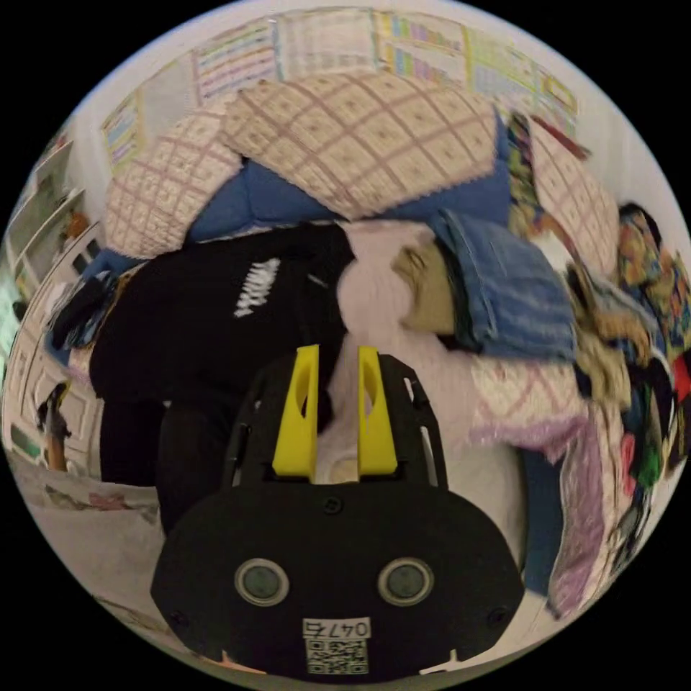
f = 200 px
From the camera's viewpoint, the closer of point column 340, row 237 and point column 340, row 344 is point column 340, row 344.
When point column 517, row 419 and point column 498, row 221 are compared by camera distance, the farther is point column 498, row 221.
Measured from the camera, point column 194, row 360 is forty-one centimetres away.
